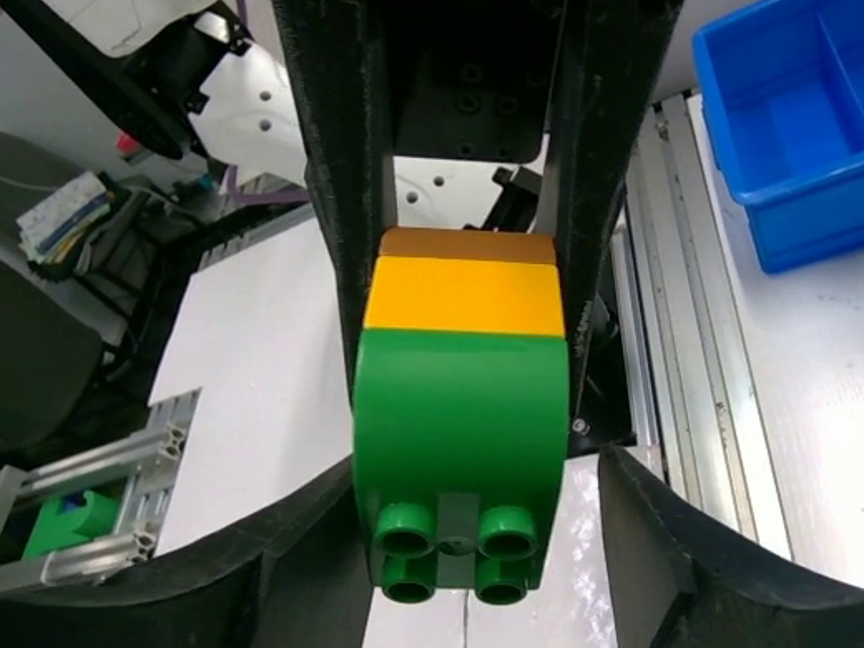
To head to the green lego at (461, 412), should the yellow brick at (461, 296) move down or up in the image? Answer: Down
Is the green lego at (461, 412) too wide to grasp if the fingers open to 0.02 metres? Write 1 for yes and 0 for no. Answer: 1
